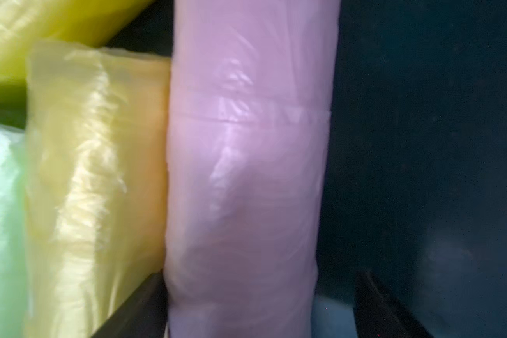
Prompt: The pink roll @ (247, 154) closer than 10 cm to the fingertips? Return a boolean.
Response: True

